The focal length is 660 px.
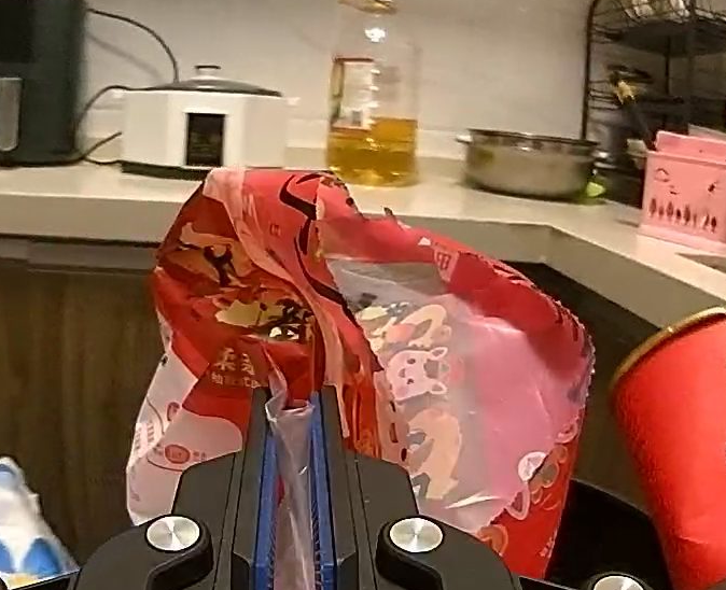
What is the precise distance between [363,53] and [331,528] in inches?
40.64

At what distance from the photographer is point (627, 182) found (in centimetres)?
121.5

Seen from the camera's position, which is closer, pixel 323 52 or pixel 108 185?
pixel 108 185

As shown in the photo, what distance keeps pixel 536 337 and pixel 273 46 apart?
3.845 ft

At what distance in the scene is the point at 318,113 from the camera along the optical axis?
1.243m

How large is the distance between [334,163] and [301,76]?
248mm

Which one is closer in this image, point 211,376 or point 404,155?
point 211,376

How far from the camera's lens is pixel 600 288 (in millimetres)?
638

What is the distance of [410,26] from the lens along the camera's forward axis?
1.235m

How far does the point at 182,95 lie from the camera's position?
896 millimetres

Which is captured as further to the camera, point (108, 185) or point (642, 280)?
point (108, 185)

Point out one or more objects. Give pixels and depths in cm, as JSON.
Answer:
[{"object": "red plastic bag", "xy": [358, 357], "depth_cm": 13.2}]

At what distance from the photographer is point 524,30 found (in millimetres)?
1273

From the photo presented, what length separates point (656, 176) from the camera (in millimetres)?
778

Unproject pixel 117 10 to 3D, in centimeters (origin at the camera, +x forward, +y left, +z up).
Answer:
(112.3, 46.8, 55.1)

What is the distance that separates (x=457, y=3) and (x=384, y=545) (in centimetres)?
132.8

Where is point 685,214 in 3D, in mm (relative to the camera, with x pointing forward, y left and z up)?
(742, -402, 92)

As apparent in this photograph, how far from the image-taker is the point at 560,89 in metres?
1.321
